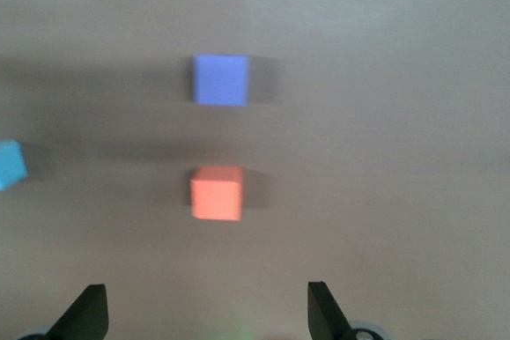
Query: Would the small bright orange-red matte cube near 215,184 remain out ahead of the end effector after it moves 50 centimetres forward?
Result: No.
